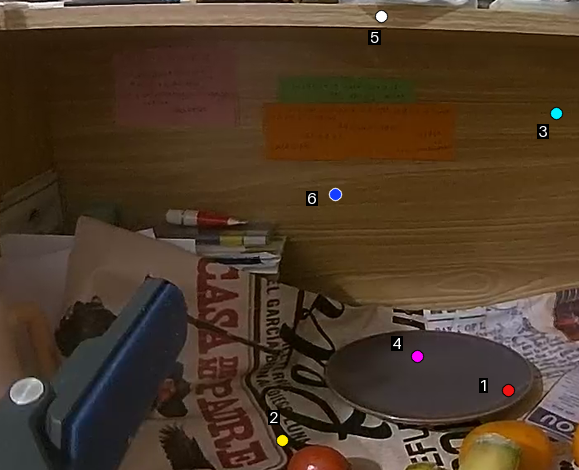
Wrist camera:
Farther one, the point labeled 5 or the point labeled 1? The point labeled 1
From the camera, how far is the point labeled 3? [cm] Roughly 50.9 centimeters
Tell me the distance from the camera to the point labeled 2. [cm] Roughly 41.0 centimeters
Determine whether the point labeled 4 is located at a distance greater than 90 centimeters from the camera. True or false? False
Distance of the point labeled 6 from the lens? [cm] Roughly 55.7 centimeters
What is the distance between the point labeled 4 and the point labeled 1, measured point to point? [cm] Roughly 12.1 centimeters
